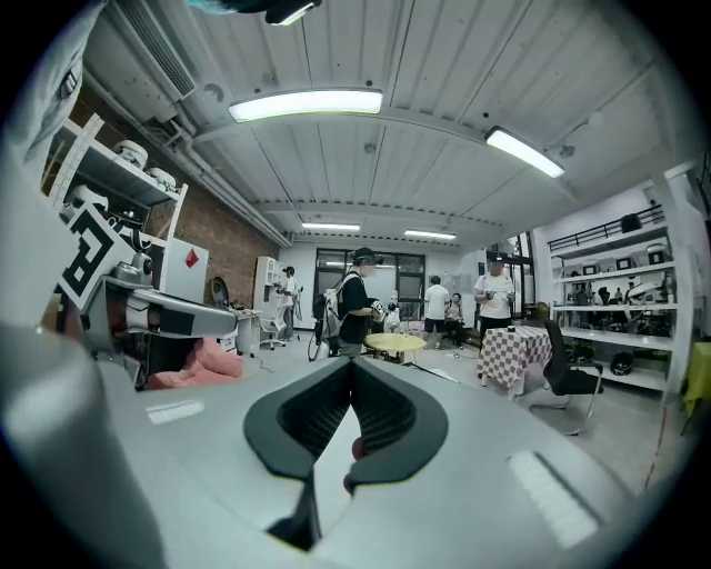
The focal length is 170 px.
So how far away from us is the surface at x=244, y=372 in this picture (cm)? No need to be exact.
190 centimetres
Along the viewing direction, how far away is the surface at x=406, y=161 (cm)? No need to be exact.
193 centimetres
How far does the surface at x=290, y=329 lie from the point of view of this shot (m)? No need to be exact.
3.61 metres
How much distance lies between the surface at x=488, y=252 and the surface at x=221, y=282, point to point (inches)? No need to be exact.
287 inches
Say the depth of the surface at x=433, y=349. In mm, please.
3343 millimetres
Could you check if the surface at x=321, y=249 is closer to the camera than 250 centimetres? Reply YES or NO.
NO
